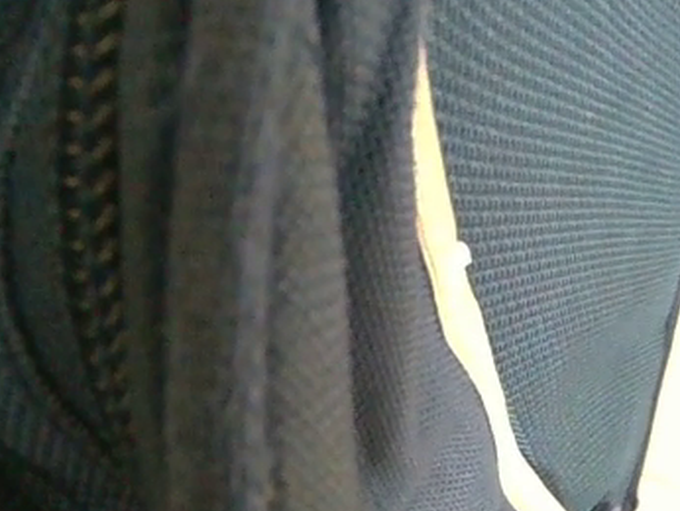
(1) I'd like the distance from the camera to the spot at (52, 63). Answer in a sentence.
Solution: The spot at (52, 63) sits about 5.4 centimeters away.
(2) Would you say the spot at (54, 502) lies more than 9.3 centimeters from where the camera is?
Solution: nope
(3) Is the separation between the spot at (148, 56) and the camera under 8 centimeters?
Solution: yep
